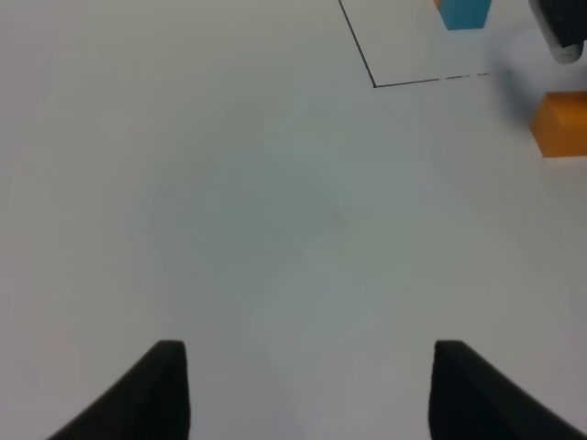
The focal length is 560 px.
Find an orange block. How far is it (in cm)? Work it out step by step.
Position in the image: (559, 124)
Endpoints: (559, 93), (559, 156)
Size in the image = 156 - 93 = 63 px
Real size: about 4.3 cm
Depth = focal length * real size / size in the image = 560 * 4.3 / 63 = 38.2 cm
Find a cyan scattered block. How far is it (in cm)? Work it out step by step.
Position in the image: (470, 17)
Endpoints: (441, 15), (487, 15)
Size in the image = 487 - 441 = 46 px
Real size: about 3.9 cm
Depth = focal length * real size / size in the image = 560 * 3.9 / 46 = 47.5 cm
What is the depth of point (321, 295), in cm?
31.2
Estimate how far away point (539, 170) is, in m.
0.377
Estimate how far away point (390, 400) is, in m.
0.274
